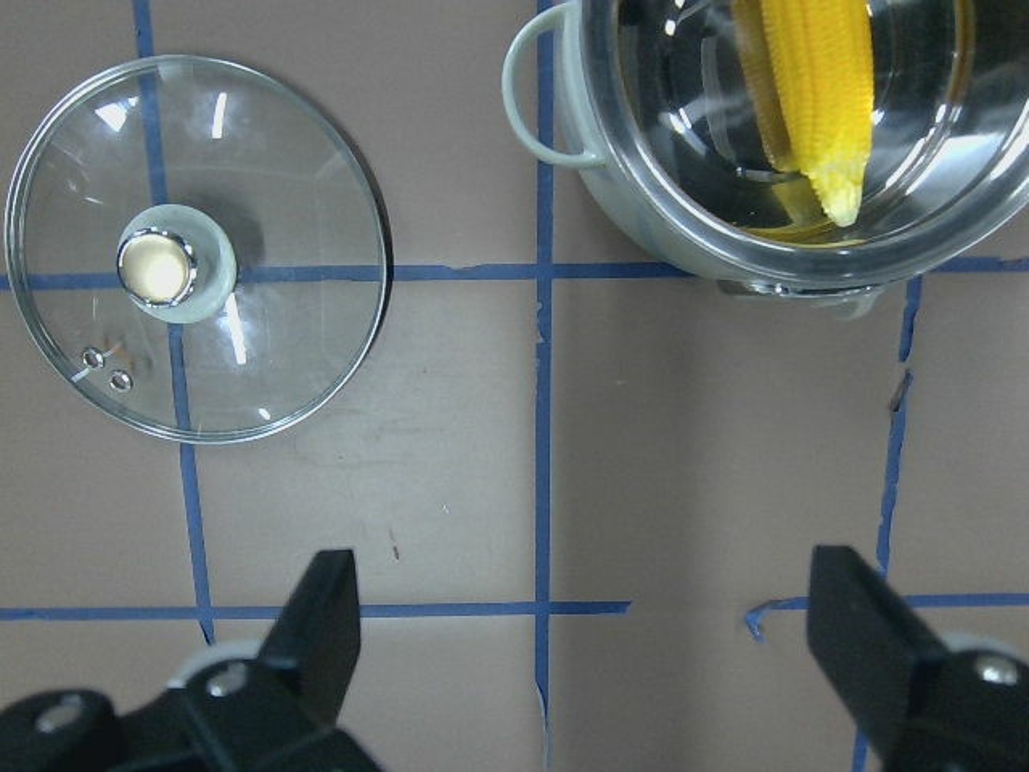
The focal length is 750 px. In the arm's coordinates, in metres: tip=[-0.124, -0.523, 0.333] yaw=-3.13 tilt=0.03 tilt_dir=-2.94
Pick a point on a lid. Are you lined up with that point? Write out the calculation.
Lid: at (198, 234)
Going straight down, the gripper lands at: (541, 340)
Gap right in the image ≈ -0.198 m
Gap up in the image ≈ 0.071 m
Image right, in the arm's axes = (cos(yaw), sin(yaw)) = (cos(-3.13), sin(-3.13)) = (-1.000, -0.012)
Image up, in the arm's axes = (-sin(yaw), cos(yaw)) = (0.012, -1.000)
Move = gap right × image right + gap up × image up = -0.198 × (-1.000, -0.012) + 0.071 × (0.012, -1.000) = (0.199, -0.069) m
Target = tip + move = (-0.124, -0.523) + (0.199, -0.069) = (0.075, -0.592) m
Length of the move = √(0.199² + (-0.069)²) = 0.211 m
Lined up (within 0.02 m)? 0.211 ≥ 0.02, so no
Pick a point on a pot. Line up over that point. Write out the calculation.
Pot: at (655, 111)
Going straight down, the gripper lands at: (541, 340)
Gap right in the image ≈ 0.066 m
Gap up in the image ≈ 0.135 m
Image right, in the arm's axes = (cos(yaw), sin(yaw)) = (cos(-3.13), sin(-3.13)) = (-1.000, -0.012)
Image up, in the arm's axes = (-sin(yaw), cos(yaw)) = (0.012, -1.000)
Move = gap right × image right + gap up × image up = 0.066 × (-1.000, -0.012) + 0.135 × (0.012, -1.000) = (-0.064, -0.136) m
Target = tip + move = (-0.124, -0.523) + (-0.064, -0.136) = (-0.188, -0.659) m
Length of the move = √((-0.064)² + (-0.136)²) = 0.150 m
Lined up already (within 0.02 m)? 0.150 ≥ 0.02, so no
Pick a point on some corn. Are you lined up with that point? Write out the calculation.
Corn: at (815, 39)
Going straight down, the gripper lands at: (541, 340)
Gap right in the image ≈ 0.133 m
Gap up in the image ≈ 0.158 m
Image right, in the arm's axes = (cos(yaw), sin(yaw)) = (cos(-3.13), sin(-3.13)) = (-1.000, -0.012)
Image up, in the arm's axes = (-sin(yaw), cos(yaw)) = (0.012, -1.000)
Move = gap right × image right + gap up × image up = 0.133 × (-1.000, -0.012) + 0.158 × (0.012, -1.000) = (-0.131, -0.160) m
Target = tip + move = (-0.124, -0.523) + (-0.131, -0.160) = (-0.255, -0.683) m
Length of the move = √((-0.131)² + (-0.160)²) = 0.207 m
Lined up (within 0.02 m)? 0.207 ≥ 0.02, so no
